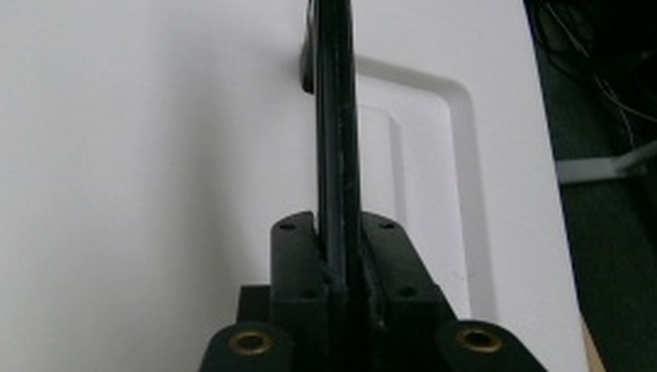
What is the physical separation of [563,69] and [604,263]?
2.126ft

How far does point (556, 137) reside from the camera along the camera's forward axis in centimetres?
160.6

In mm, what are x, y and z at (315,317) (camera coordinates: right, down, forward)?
(-2, 20, 78)

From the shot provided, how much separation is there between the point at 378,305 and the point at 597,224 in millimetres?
1630

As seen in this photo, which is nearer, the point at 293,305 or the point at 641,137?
the point at 293,305

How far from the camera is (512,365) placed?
0.221 feet

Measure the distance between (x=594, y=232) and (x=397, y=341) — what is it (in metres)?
1.61

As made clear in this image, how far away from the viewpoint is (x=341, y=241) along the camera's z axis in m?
0.09

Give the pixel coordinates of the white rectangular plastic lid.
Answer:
(139,171)

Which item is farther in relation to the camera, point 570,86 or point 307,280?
point 570,86

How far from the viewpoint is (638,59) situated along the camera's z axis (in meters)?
1.86

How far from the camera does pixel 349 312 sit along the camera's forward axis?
88 millimetres

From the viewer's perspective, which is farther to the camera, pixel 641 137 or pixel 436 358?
pixel 641 137

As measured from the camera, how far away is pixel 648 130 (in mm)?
1786

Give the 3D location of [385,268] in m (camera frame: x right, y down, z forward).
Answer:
(0.009, 0.014, 0.087)

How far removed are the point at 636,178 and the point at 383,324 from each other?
1872 millimetres

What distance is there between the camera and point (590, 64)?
1807mm

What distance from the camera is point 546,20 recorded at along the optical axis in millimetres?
1819
